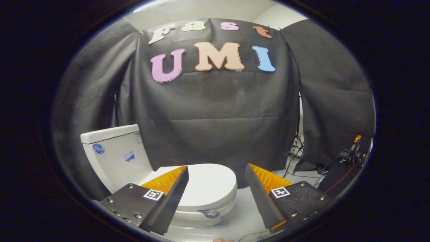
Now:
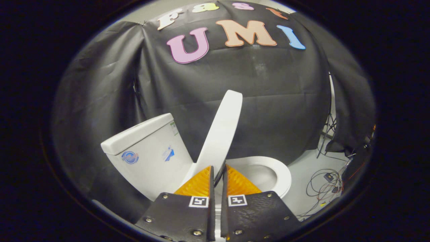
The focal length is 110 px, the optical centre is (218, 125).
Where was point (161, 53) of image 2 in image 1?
[144, 69]
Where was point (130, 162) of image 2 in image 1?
[98, 152]
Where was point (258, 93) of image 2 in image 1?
[216, 116]
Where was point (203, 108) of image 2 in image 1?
[168, 126]
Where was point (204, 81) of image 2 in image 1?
[172, 101]
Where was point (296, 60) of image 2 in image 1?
[261, 83]
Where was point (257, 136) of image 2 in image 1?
[214, 156]
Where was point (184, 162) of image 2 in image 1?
[144, 168]
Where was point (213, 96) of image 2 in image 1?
[177, 116]
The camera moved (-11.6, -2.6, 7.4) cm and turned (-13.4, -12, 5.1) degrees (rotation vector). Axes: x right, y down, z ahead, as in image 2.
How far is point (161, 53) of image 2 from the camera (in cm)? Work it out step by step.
Same point in image 1: (144, 69)
Lens distortion: too large to triangulate
Depth ≈ 61.5 cm
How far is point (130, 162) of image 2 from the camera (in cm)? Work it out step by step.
Same point in image 1: (98, 152)
Lens distortion: too large to triangulate
Depth ≈ 21.1 cm
